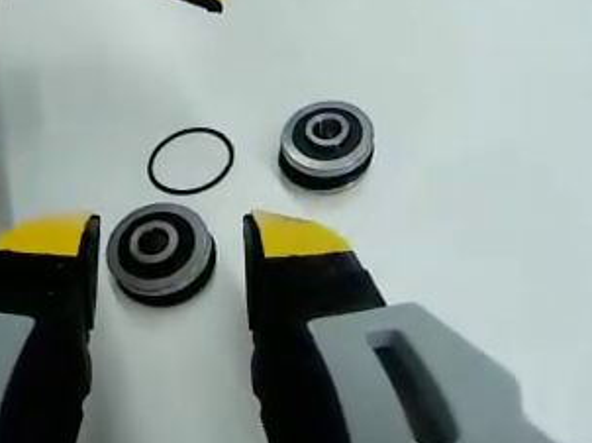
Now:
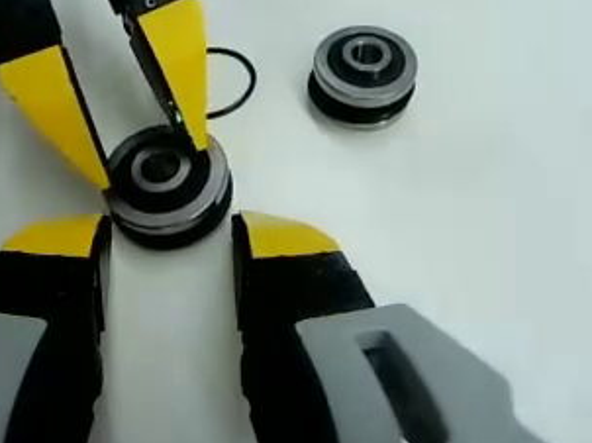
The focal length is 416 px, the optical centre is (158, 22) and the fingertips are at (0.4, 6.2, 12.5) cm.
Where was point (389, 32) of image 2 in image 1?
[347, 104]
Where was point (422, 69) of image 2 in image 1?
[380, 131]
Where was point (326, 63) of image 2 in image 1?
[291, 141]
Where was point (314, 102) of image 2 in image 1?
[285, 175]
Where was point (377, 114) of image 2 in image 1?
[343, 179]
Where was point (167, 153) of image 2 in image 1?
[159, 229]
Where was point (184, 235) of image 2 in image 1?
[178, 294]
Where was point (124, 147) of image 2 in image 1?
[122, 227]
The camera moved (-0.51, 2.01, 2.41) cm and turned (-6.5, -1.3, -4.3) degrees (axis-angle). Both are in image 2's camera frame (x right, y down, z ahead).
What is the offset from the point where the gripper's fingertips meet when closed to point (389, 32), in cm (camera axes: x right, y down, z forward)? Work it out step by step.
Match in image 1: (347, 104)
Lens distortion: too large to triangulate
Depth: about 15.3 cm
Right of the camera: about 9.5 cm
Down from the camera: about 0.4 cm
Offset = (right, down, depth) - fingertips = (9.5, 0.4, 15.3) - (0.4, 6.2, 12.5) = (9.1, -5.8, 2.8) cm
Is that point where the fingertips would close? no
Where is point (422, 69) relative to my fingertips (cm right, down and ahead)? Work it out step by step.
Match in image 1: (380, 131)
Lens distortion: too large to triangulate
Depth: about 15.4 cm
Right of the camera: about 11.4 cm
Down from the camera: about 2.0 cm
Offset = (right, down, depth) - fingertips = (11.4, 2.0, 15.4) - (0.4, 6.2, 12.5) = (11.0, -4.2, 2.9) cm
Is that point where the fingertips would close? no
